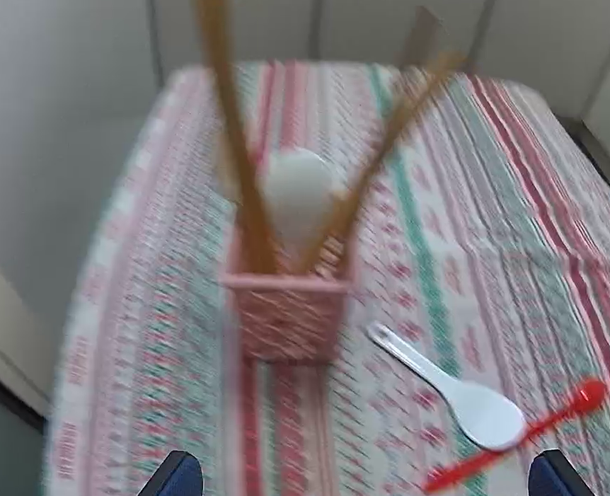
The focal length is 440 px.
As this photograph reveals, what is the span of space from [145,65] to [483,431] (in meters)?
1.045

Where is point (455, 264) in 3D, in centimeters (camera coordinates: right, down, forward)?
(13.4, 1.3, 37.5)

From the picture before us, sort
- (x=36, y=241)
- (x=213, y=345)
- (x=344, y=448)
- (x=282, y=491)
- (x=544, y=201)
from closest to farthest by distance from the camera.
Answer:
(x=282, y=491)
(x=344, y=448)
(x=213, y=345)
(x=544, y=201)
(x=36, y=241)

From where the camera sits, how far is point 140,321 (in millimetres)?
331

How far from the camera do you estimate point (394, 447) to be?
0.886ft

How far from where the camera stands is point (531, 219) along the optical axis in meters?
0.433

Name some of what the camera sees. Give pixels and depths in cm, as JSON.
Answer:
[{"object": "pink lattice utensil holder", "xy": [291, 315], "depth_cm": 25.7}, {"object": "red plastic spoon", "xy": [587, 398], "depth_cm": 28.7}, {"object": "white rice paddle", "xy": [453, 390], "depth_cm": 29.7}, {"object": "white spoon", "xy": [298, 199], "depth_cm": 26.9}]

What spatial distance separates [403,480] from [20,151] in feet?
1.974

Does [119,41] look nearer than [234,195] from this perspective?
No

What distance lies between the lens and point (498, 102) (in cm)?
60.2

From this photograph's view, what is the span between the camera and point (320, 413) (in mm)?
286

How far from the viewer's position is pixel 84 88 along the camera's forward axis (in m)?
0.669

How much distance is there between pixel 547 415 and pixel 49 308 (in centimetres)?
65.9

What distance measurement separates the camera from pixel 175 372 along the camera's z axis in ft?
0.997

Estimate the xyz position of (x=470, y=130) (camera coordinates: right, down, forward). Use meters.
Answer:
(0.214, -0.165, 0.541)

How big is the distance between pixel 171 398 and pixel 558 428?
11.73 inches

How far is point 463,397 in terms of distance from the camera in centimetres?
29.3

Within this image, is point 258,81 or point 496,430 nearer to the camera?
point 496,430
